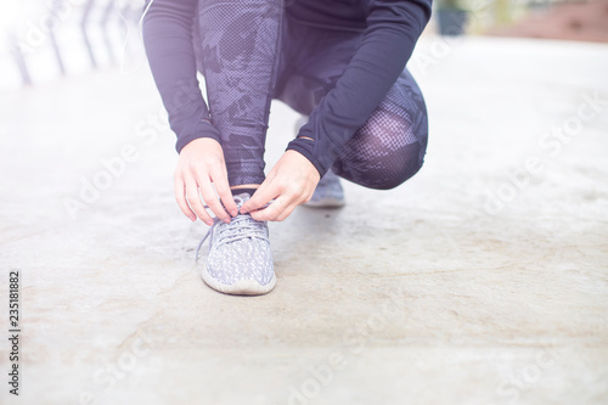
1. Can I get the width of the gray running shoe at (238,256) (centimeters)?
10.0
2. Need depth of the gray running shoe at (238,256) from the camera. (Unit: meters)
1.093
